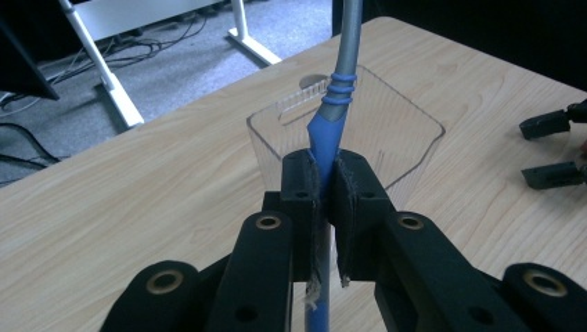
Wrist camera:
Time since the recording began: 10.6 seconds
I want to know how far the container at x=407, y=132 is from the camera.
Approximately 0.24 metres
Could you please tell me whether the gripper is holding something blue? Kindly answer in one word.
Yes
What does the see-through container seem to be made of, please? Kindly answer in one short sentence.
It seems to be made of clear plastic.
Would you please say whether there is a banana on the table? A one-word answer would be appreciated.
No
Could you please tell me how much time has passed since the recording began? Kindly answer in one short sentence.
10.6 seconds have passed since the recording began.
Estimate the camera's range to the spot at x=115, y=26.
Approximately 1.36 metres
